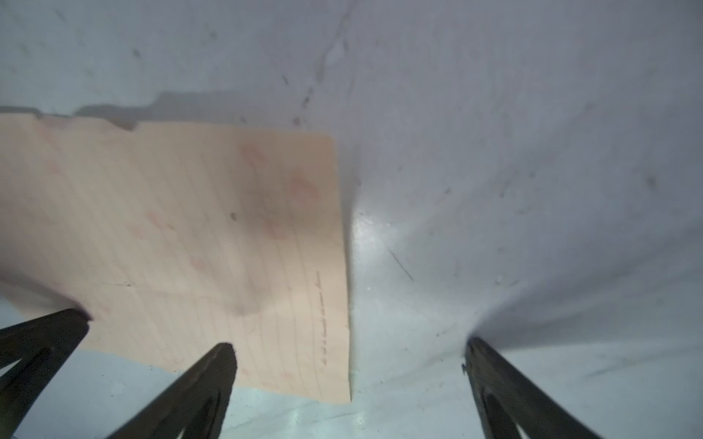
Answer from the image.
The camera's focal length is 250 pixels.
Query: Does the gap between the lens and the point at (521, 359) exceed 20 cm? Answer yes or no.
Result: No.
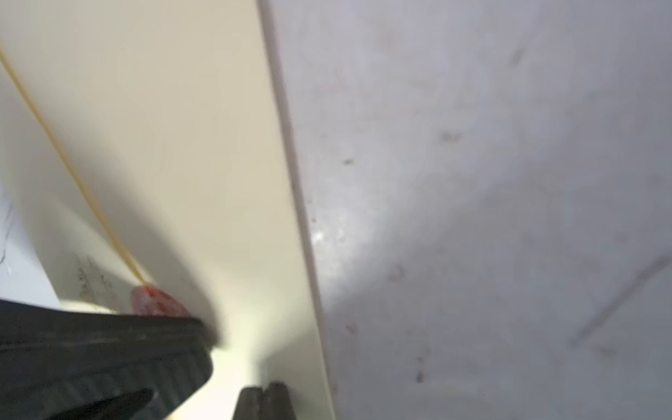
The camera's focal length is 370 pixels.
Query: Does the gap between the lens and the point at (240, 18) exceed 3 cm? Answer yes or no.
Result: Yes.
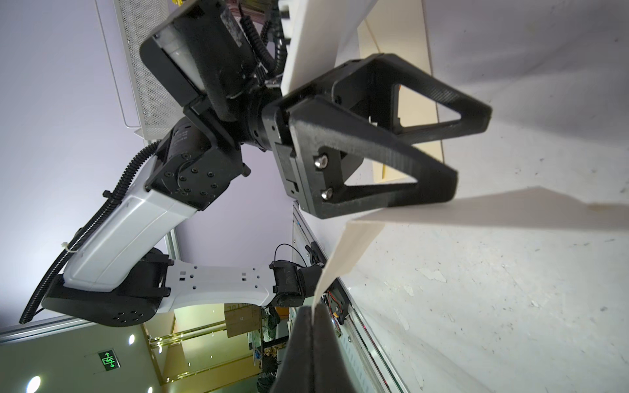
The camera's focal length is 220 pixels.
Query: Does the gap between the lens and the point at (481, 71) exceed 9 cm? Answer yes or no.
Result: Yes.
